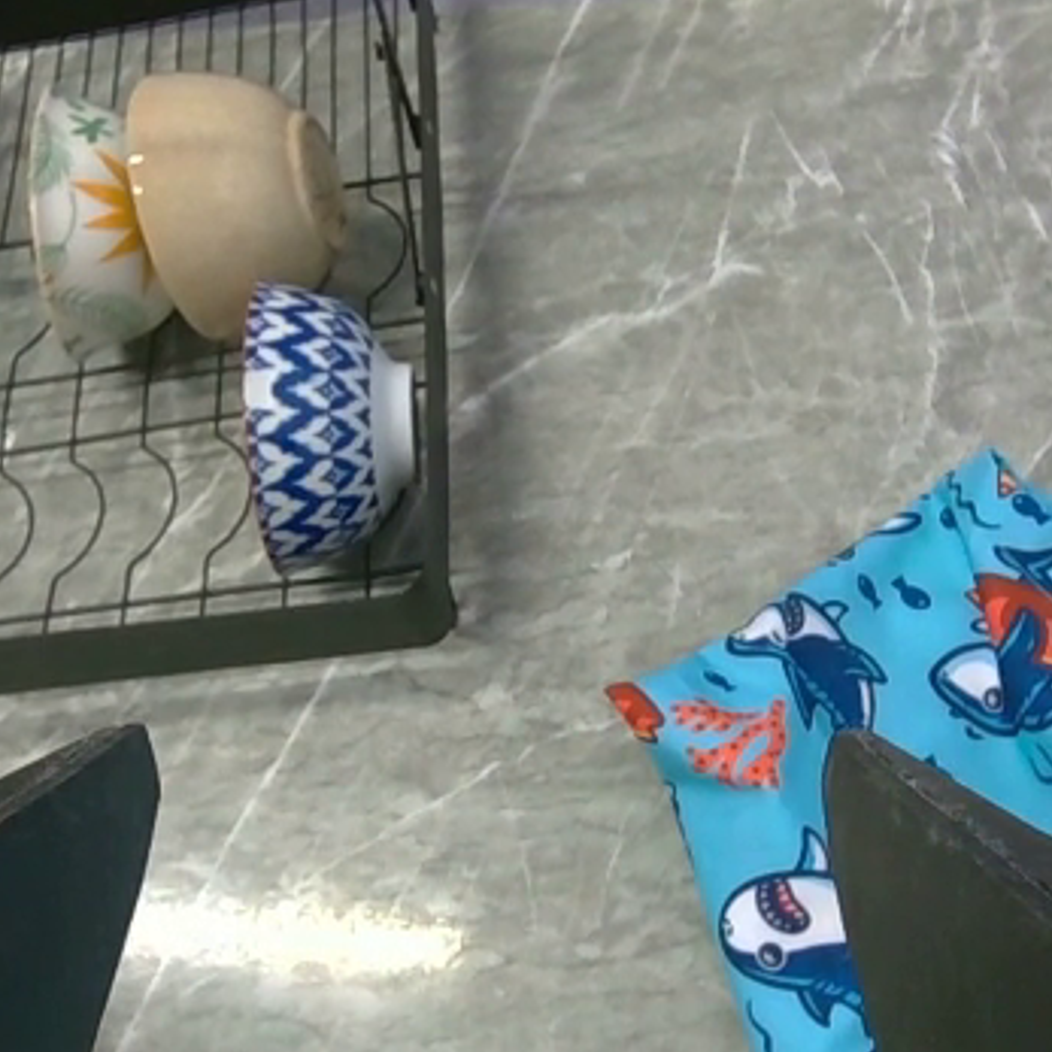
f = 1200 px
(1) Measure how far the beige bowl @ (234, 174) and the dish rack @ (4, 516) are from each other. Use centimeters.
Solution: 19
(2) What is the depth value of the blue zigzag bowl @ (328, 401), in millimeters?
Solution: 429
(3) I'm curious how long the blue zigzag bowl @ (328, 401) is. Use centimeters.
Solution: 10
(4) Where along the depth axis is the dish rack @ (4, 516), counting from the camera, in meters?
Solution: 0.55
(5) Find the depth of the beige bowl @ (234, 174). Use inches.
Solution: 19
